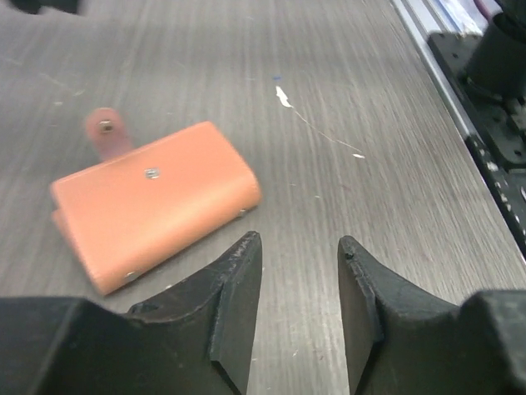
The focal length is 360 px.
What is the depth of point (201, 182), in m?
0.222
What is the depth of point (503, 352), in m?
0.032
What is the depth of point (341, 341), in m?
0.194
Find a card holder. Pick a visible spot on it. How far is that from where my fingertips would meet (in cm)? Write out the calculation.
Where the fingertips would meet: pixel (299, 240), depth ≈ 14.9 cm
Card holder: pixel (142, 203), depth ≈ 20.8 cm
Forward = object depth − fingertip depth = 20.8 − 14.9 = 5.9 cm
Right of the fingertips ≈ -9.2 cm
Down from the fingertips ≈ -1.4 cm
Distance = √(forward² + right² + down²) = √(5.9² + (-9.2)² + (-1.4)²) = 11.0 cm
